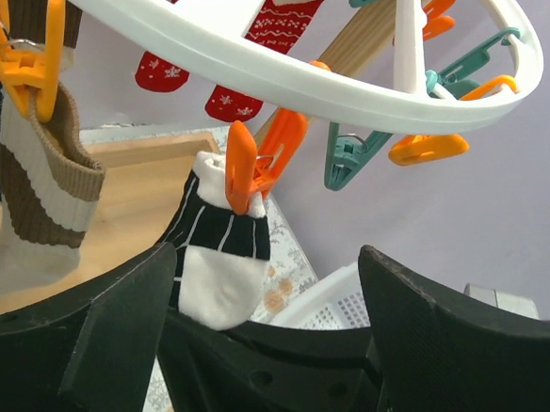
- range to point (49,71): 0.140m
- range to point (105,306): 0.088m
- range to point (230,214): 0.167m
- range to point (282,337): 0.173m
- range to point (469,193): 0.518m
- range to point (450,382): 0.072m
